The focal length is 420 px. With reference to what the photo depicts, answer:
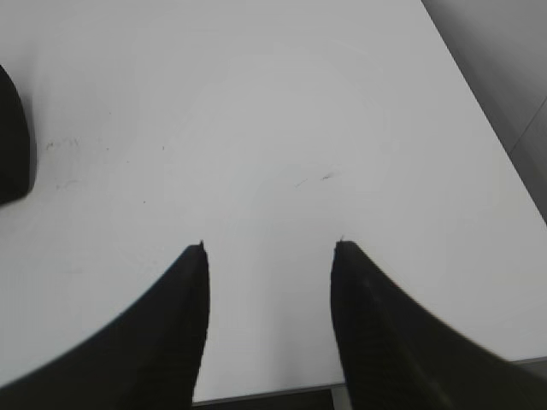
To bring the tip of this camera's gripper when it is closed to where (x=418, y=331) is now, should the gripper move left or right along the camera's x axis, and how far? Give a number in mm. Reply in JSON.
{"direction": "right", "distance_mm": 27}

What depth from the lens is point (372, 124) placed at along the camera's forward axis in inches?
17.10

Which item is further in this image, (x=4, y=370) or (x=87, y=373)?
(x=4, y=370)

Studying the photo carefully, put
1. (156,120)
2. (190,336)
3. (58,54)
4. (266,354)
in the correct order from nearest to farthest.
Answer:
(190,336) < (266,354) < (156,120) < (58,54)

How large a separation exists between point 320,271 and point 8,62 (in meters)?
0.456

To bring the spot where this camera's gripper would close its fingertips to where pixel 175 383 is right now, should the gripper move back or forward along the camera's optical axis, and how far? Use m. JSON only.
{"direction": "back", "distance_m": 0.038}

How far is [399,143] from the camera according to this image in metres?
0.419

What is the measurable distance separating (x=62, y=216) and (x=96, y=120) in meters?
0.118

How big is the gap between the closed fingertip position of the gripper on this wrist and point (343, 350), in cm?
2.8

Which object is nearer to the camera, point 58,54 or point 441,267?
point 441,267

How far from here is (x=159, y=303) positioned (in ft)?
0.282

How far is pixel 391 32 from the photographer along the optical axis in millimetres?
515

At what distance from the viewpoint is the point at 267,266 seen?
352 millimetres

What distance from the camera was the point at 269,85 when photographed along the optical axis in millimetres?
473

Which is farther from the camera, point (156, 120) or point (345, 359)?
point (156, 120)

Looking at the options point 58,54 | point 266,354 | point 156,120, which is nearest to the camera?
point 266,354

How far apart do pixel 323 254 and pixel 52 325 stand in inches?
8.77

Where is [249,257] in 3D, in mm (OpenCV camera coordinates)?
(-22, 58, 357)

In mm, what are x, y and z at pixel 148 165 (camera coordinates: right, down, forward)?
(-126, -24, 417)

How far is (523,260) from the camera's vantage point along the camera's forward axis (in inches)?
13.62

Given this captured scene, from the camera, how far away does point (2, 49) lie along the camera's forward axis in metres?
0.528

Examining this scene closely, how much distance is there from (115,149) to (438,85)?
1.149ft

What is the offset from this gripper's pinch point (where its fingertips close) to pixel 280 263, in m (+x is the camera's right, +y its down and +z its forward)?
(0.005, 0.037, 0.231)

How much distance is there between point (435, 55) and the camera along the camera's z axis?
19.27 inches

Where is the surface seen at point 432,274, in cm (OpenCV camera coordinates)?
(12.7, 6.9, 34.2)

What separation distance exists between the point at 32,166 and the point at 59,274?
0.131 metres
